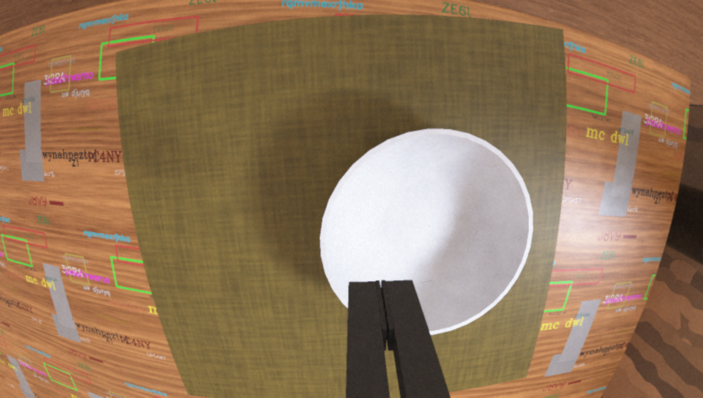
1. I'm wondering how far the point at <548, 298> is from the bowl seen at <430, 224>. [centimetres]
Just about 14.4cm.
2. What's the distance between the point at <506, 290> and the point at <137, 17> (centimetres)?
About 33.6cm apart.
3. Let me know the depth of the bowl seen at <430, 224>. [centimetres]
I'd estimate 24.5cm.
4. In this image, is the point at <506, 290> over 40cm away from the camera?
no
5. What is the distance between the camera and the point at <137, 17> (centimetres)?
20.5cm.
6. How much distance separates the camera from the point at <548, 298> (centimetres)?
Roughly 27.1cm.
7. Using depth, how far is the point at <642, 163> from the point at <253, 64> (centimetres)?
Best guess: 34.4cm.
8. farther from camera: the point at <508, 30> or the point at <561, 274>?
the point at <561, 274>
